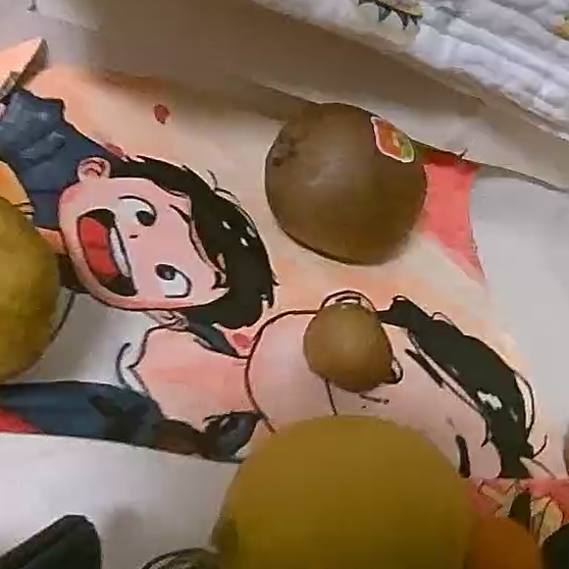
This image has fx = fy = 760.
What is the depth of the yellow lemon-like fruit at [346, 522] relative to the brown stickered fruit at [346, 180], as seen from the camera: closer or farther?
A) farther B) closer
B
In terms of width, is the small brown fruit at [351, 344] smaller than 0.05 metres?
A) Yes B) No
A
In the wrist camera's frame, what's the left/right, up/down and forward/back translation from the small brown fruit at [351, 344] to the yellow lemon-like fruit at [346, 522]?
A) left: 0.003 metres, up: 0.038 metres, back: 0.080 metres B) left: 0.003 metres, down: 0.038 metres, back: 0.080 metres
B
